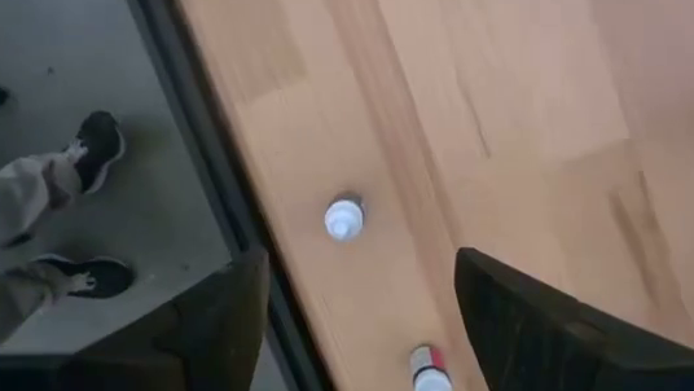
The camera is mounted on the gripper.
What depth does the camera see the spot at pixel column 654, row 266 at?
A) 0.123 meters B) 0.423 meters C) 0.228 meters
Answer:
C
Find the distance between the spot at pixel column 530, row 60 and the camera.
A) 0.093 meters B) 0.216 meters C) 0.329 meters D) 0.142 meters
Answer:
B
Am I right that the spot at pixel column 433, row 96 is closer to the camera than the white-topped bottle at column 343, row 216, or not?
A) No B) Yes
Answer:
A
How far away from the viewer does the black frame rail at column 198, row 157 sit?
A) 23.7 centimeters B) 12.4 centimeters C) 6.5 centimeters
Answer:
A
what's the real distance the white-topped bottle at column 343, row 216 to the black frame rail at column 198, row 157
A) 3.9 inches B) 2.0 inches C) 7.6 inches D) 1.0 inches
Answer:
A
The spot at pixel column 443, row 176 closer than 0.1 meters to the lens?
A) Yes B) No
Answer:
B
